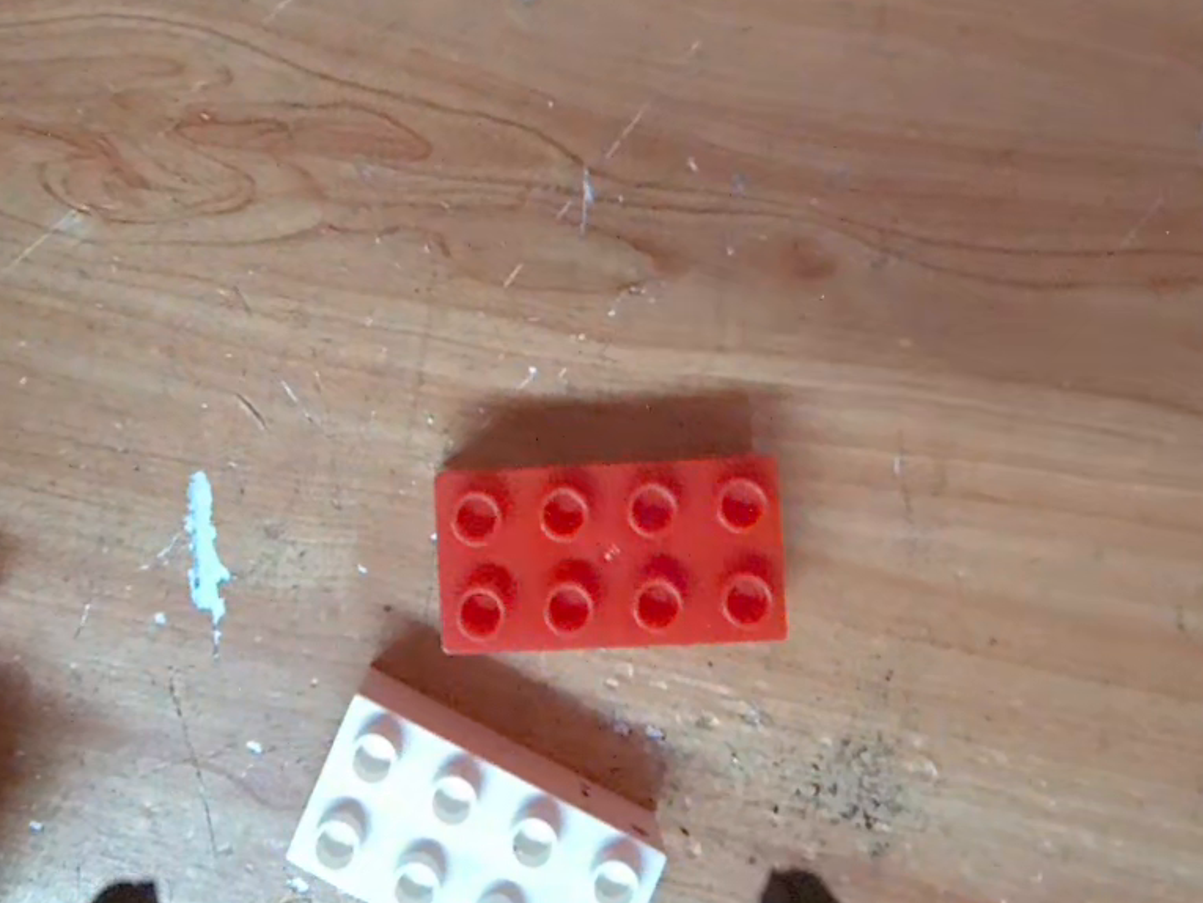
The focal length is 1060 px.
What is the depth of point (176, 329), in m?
0.22
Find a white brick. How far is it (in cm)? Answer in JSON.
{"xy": [524, 856], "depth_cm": 19.3}
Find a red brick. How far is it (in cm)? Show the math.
Location: (609, 554)
Opposite edges: (437, 565), (786, 547)
Apparent size = √((786 − 437)² + (565 − 547)²) = 349 px
Actual size ≈ 6.5 cm
Distance from the camera = focal length × actual size / apparent size = 1060 × 6.5 / 349 = 19.7 cm
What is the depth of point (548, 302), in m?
0.22
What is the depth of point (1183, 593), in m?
0.21
